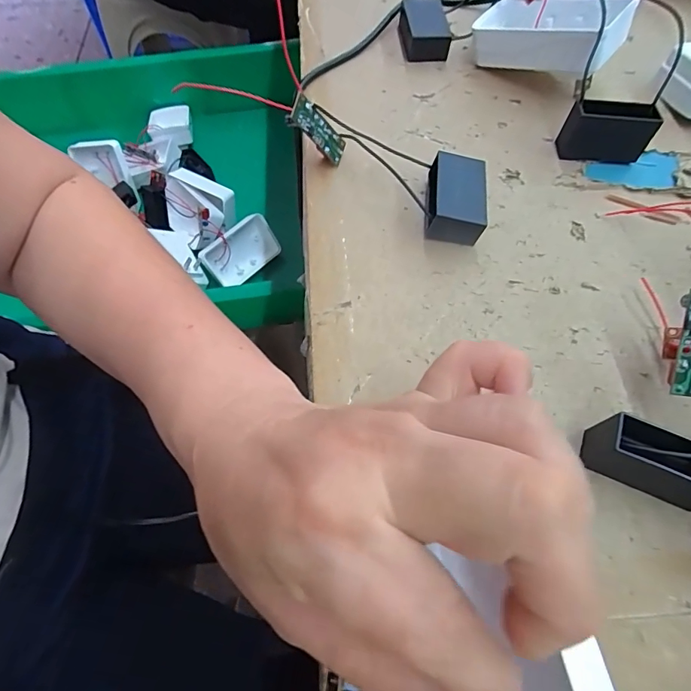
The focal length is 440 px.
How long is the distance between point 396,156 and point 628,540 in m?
0.223

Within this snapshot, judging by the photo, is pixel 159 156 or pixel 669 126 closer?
pixel 669 126

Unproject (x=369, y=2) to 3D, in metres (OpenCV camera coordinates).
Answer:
(0.031, -0.435, 0.553)

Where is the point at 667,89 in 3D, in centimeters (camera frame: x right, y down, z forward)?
(20.8, -16.6, 28.2)

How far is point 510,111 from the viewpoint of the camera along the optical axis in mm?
294

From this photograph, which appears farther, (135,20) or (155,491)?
(135,20)

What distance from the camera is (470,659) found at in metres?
0.097

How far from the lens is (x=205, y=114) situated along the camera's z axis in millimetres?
678

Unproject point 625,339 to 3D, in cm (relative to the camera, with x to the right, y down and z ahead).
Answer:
(14.2, -0.3, 22.1)

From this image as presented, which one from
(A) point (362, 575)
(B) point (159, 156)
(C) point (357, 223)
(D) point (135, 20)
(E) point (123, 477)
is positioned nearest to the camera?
(A) point (362, 575)

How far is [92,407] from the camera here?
1.147 ft

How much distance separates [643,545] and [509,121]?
25.7cm

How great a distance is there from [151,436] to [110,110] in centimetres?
55.1

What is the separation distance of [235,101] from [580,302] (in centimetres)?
61.9

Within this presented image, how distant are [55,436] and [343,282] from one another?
10.21 inches

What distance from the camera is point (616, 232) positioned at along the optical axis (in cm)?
25.3

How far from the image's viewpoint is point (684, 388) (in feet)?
0.596

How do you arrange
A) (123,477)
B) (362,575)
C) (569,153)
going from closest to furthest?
1. (362,575)
2. (569,153)
3. (123,477)

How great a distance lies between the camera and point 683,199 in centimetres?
26.4

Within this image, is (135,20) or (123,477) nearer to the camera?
(123,477)

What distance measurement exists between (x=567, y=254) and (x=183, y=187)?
467 millimetres

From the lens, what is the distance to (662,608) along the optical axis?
0.169 metres

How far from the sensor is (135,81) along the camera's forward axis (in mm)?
629
